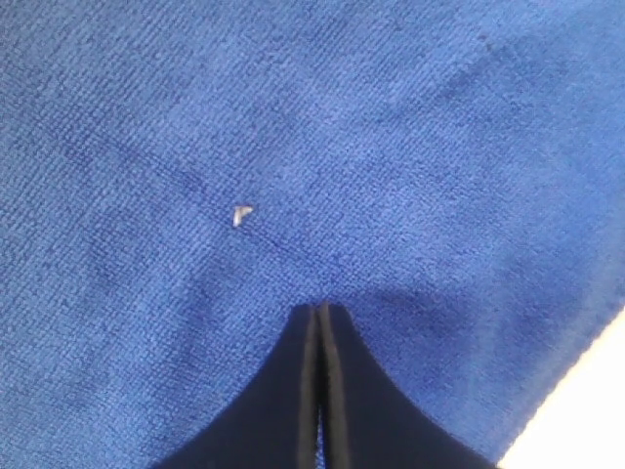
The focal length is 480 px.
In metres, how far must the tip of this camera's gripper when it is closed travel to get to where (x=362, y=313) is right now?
0.014

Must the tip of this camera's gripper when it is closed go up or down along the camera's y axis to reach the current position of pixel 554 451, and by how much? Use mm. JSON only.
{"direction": "down", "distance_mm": 37}

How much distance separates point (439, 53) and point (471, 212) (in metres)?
0.041

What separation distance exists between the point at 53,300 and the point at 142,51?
0.189ft

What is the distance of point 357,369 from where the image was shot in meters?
0.086

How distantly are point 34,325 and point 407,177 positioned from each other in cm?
9.3

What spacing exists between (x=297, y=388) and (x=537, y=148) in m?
0.091

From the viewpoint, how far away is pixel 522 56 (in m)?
0.124

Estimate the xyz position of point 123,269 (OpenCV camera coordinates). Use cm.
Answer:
(-4.2, 1.3, 10.8)

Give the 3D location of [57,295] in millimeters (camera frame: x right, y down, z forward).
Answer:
(-56, 18, 106)

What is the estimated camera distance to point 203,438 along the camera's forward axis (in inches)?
2.60

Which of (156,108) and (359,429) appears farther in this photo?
(156,108)

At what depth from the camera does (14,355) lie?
105mm

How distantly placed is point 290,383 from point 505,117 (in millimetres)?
88

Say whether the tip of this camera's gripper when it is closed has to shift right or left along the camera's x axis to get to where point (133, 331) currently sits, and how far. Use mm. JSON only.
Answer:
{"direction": "left", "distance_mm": 42}

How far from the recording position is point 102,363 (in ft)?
0.360

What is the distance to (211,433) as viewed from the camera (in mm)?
67

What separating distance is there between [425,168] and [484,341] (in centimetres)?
5.1

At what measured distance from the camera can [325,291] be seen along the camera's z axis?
0.393 feet

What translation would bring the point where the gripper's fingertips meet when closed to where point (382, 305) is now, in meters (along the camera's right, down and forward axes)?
(0.017, -0.008, 0.004)

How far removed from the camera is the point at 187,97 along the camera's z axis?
108mm

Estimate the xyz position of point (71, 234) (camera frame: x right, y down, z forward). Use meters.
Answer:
(-0.052, 0.005, 0.106)

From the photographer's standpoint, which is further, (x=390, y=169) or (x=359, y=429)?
(x=390, y=169)

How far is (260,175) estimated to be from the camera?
0.113 meters
